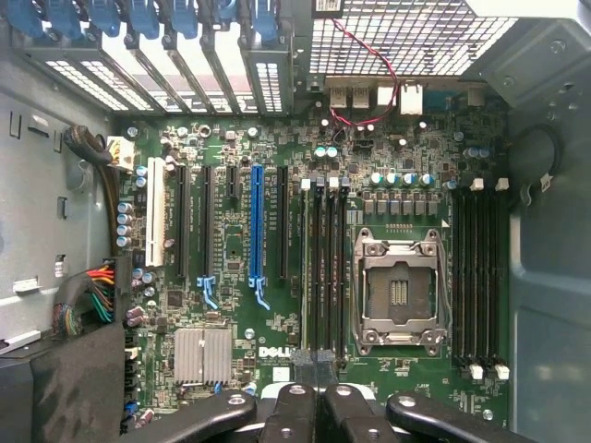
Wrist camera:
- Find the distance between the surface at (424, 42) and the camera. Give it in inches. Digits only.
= 8.7
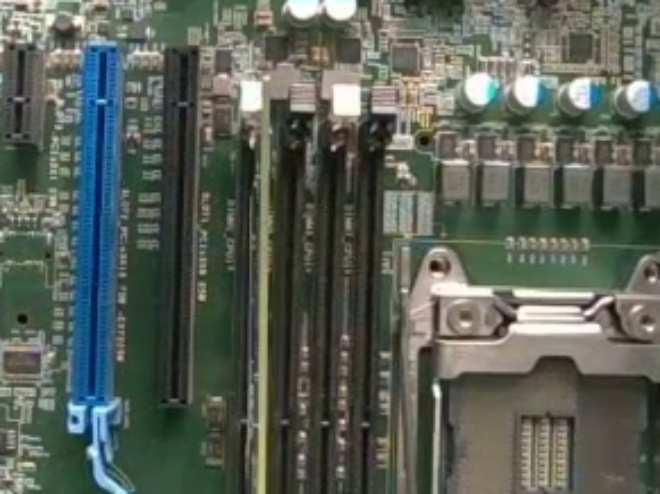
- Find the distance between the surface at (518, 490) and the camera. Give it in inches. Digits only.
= 9.3
